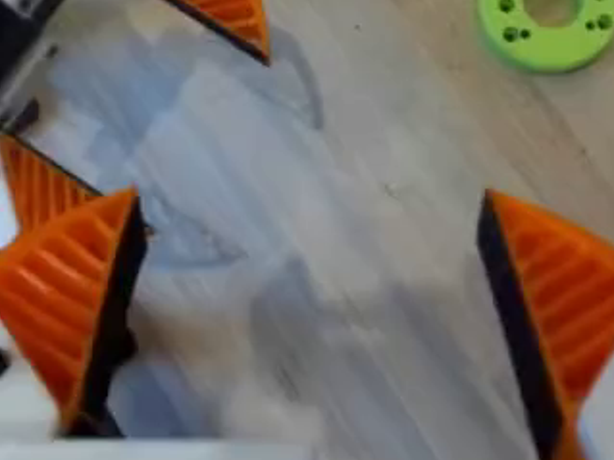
[request] what depth is the point at [470, 95] at
[reply] 45.7 cm
[request] Estimate the distance between the camera and the lime-green disc at [549, 2].
[reply] 44.8 cm
[request] If I'm looking through this camera, how far away is the point at [260, 218]?
[reply] 47.0 cm
[request] Estimate the real-world distance between the point at [249, 360] and the lime-green disc at [549, 2].
[reply] 30.5 cm
[request] I'd like the distance from the camera to the point at [81, 131].
[reply] 48.3 cm
